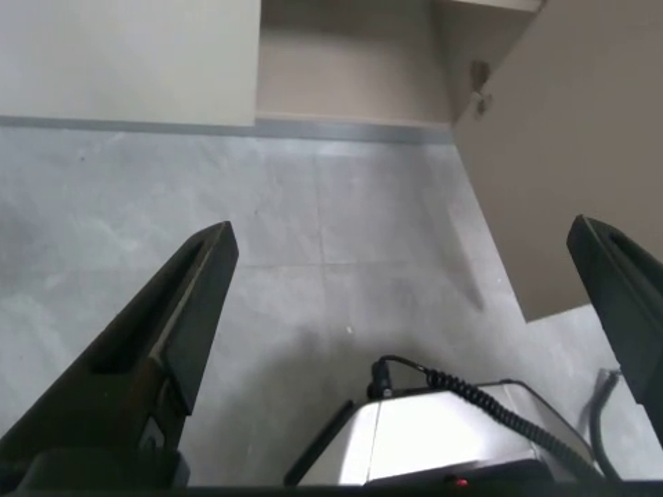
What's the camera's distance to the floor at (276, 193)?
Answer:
842 mm or so.
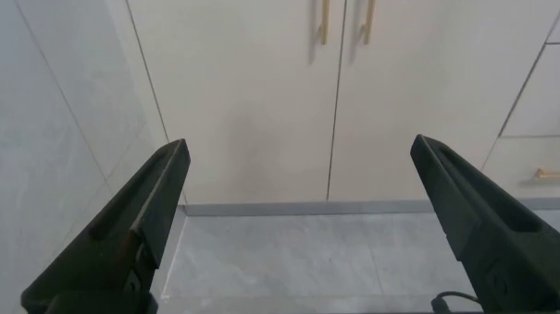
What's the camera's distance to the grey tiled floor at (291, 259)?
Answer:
803 mm or so.
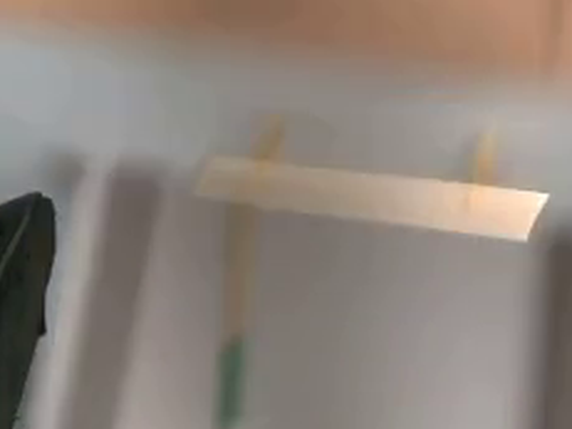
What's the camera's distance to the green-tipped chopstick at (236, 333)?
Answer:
607 mm or so.
